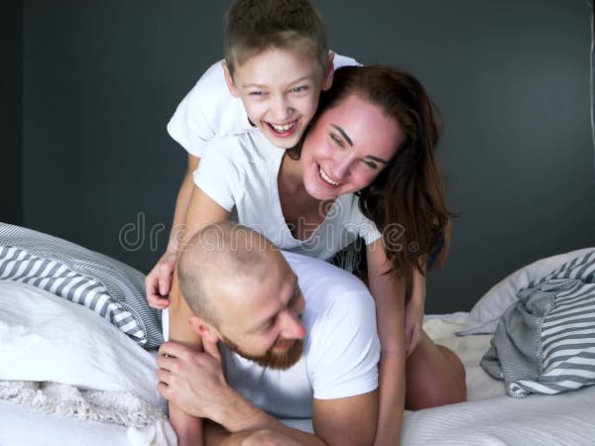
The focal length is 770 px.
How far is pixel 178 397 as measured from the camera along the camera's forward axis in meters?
1.48

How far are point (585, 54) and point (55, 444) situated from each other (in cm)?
326

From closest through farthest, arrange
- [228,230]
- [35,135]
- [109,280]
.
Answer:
1. [228,230]
2. [109,280]
3. [35,135]

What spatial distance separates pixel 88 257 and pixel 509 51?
2607 mm

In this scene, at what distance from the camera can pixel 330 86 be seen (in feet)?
5.48

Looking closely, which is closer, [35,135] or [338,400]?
[338,400]

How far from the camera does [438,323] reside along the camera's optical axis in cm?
262

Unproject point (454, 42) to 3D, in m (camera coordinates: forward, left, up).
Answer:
(3.78, -0.76, 0.88)

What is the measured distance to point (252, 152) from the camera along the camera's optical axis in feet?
5.67

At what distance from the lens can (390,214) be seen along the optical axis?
176 cm

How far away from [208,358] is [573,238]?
9.09 feet

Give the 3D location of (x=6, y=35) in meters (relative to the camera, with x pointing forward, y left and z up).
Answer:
(3.56, 1.36, 0.88)

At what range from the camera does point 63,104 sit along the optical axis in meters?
3.72

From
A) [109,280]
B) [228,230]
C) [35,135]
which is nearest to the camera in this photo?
[228,230]

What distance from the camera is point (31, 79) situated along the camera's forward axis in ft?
12.2

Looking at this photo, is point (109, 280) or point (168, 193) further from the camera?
point (168, 193)

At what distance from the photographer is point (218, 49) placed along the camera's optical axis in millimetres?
3727

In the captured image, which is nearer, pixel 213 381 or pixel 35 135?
pixel 213 381

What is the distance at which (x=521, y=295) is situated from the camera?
2258 millimetres

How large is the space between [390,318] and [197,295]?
1.61 ft

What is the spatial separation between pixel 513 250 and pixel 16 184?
2.46 m

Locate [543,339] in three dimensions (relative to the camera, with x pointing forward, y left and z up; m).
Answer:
(1.96, -0.62, -0.29)

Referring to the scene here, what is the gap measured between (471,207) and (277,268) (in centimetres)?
261
